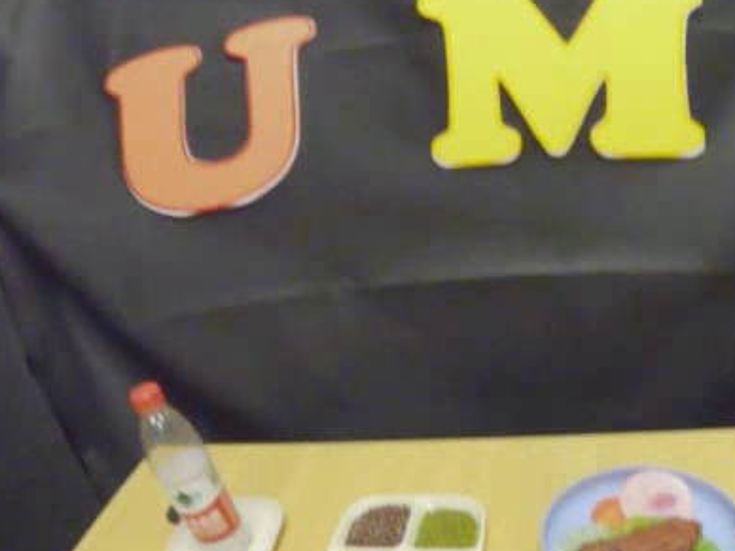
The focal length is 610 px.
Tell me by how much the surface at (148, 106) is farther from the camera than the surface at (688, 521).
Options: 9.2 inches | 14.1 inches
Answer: 14.1 inches
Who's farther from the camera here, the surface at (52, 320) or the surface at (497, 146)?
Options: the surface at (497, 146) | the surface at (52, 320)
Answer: the surface at (52, 320)
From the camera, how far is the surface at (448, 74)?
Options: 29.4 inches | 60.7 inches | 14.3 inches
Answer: 29.4 inches
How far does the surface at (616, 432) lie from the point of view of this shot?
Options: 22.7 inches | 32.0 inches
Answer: 32.0 inches
